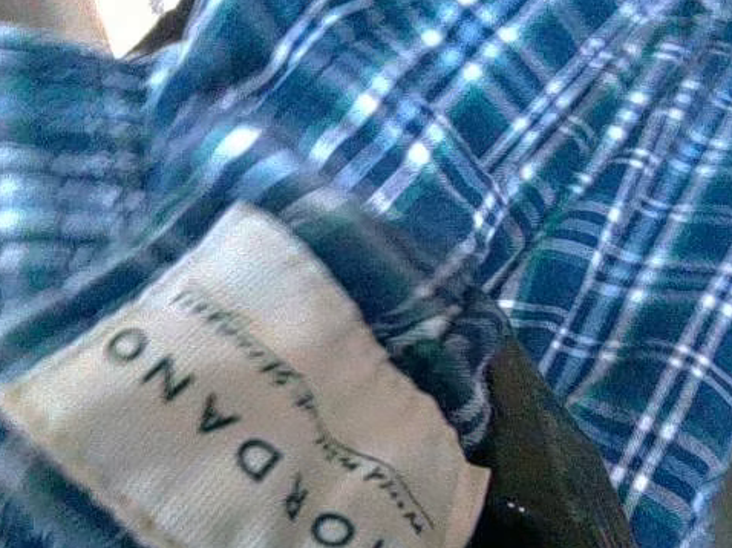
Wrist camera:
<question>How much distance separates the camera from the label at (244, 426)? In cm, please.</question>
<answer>6.0 cm</answer>
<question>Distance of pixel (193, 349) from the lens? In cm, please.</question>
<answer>6.0 cm</answer>
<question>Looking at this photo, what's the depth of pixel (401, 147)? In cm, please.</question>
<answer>9.1 cm</answer>
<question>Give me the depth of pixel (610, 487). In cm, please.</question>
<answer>6.3 cm</answer>
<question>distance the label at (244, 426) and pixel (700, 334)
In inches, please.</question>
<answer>3.0 in</answer>
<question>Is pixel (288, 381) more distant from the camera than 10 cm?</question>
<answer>no</answer>
